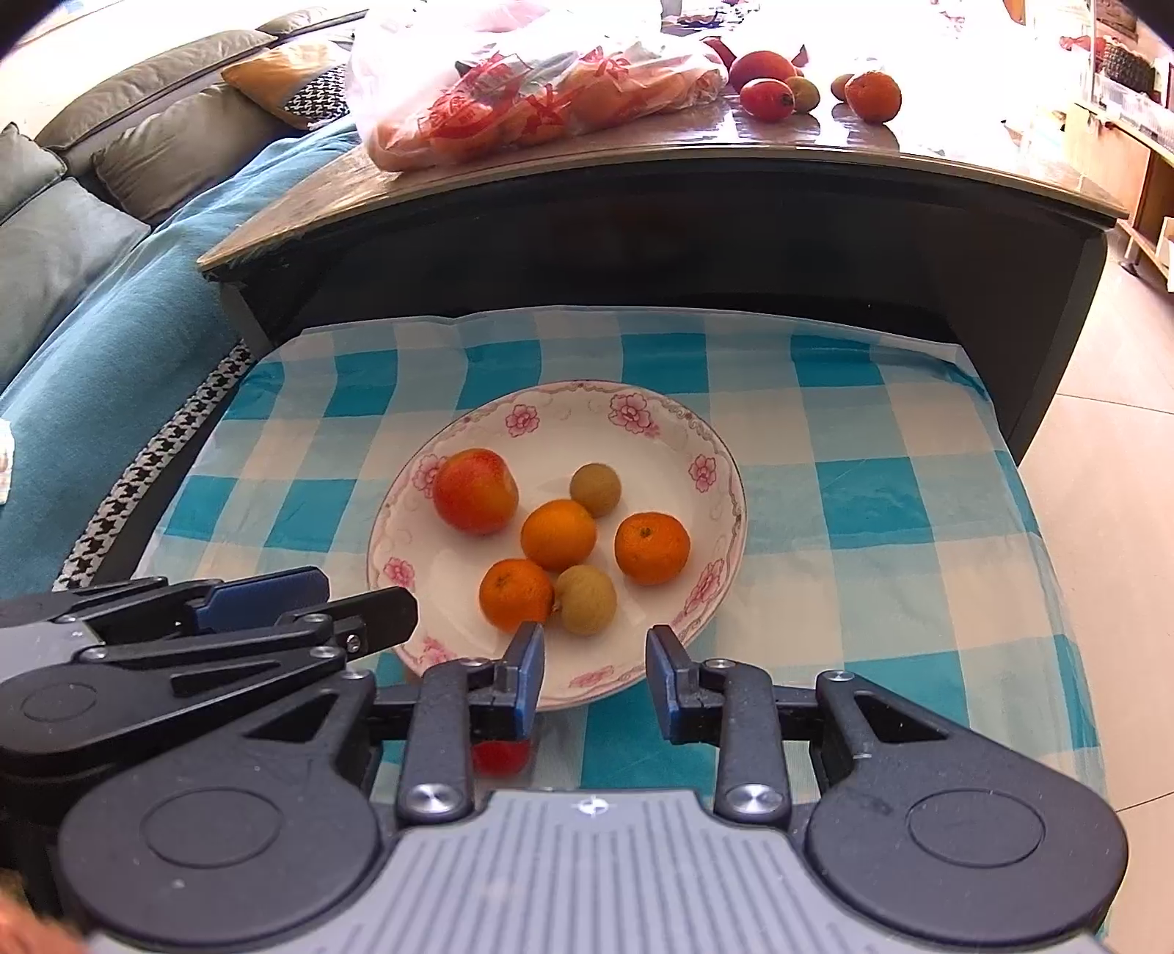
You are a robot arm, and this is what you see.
(1) Looking at a transparency of this image from the side where it reads correctly, is the small red tomato seen at 768,100 to the left or right? Return JSON.
Solution: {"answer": "right"}
(2) Is the horizontal gap from the small red tomato seen at 768,100 to the right edge bigger than half the image width? Return JSON.
Solution: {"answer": "no"}
